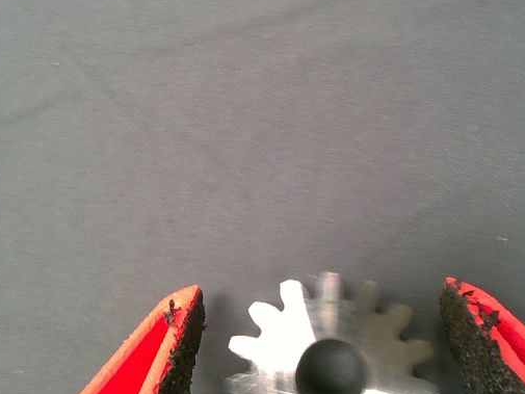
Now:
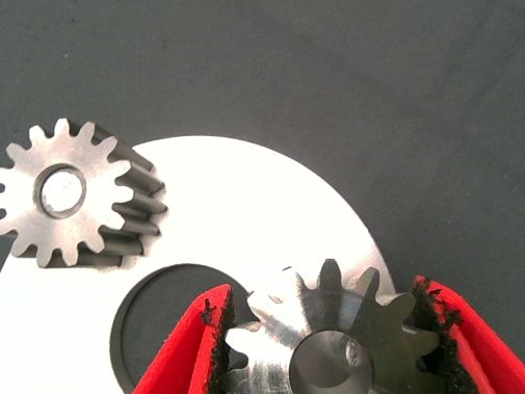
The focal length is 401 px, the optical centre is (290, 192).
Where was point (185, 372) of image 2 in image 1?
on the gripper
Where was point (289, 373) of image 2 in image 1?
moved
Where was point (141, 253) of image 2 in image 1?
out of view
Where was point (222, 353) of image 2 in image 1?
on the gripper
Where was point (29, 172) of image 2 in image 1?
out of view
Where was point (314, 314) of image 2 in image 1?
moved
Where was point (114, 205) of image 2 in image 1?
out of view
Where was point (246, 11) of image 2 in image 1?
out of view
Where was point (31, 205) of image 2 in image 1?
out of view
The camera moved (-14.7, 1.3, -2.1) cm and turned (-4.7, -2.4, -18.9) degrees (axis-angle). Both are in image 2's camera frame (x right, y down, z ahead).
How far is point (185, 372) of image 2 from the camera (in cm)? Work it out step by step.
In image 1: it moves with the camera, so can't triangulate
Depth ~ 7.5 cm
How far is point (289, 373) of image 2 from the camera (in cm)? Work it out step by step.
In image 1: it moved, so can't triangulate
Depth ~ 7.4 cm
